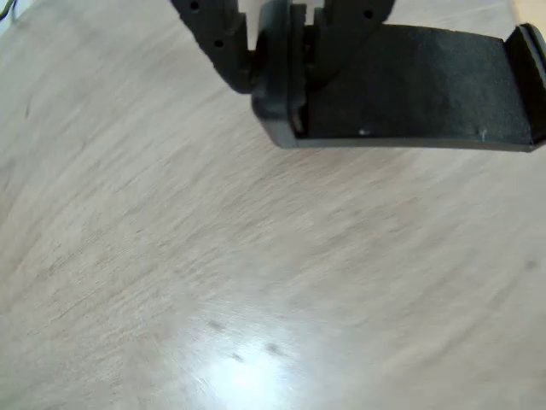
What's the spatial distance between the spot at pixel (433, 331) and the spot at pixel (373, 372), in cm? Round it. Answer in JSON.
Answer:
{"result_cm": 5}
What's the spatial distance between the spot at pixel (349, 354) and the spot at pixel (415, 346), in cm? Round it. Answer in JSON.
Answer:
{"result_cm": 5}
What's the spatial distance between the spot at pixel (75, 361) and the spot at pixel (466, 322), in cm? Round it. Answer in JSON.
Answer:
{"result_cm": 28}
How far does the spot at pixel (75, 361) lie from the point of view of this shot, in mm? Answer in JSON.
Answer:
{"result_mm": 144}
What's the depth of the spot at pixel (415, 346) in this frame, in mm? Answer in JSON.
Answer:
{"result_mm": 149}
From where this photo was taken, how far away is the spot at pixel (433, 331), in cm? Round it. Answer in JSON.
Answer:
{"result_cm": 15}
